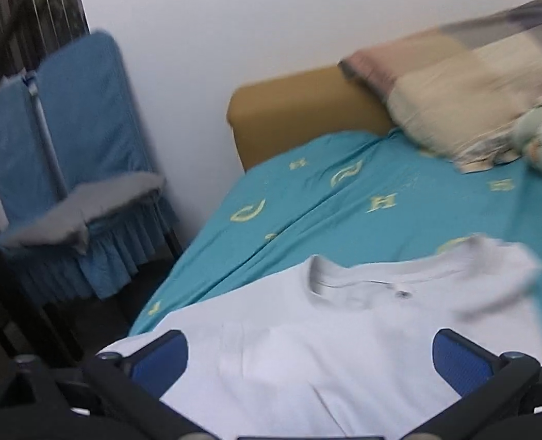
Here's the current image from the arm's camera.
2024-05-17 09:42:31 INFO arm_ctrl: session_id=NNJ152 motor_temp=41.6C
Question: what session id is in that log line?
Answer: The session id is NNJ152.

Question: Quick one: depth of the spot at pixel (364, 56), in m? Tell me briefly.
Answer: 0.785 metres or so.

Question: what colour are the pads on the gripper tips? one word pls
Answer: Blue

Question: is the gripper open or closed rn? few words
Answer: Open, jaws wide apart

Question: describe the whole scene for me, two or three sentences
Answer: A white garment is spread out on a bed with a patterned sheet, with pillows towards the back against a pale wall. On the left there's a chair with a fabric cover and a grey cloth draped over it. The gripper's two jaws show at the bottom of the frame.

